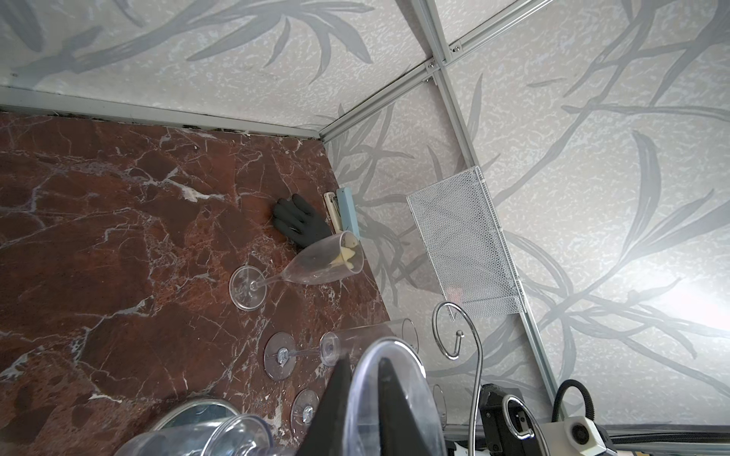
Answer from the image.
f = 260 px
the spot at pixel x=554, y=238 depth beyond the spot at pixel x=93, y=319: 38.8 cm
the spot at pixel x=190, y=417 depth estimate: 29.5 cm
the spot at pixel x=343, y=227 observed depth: 67.7 cm
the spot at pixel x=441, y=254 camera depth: 69.8 cm
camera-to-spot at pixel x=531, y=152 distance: 63.3 cm
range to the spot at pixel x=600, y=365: 67.2 cm
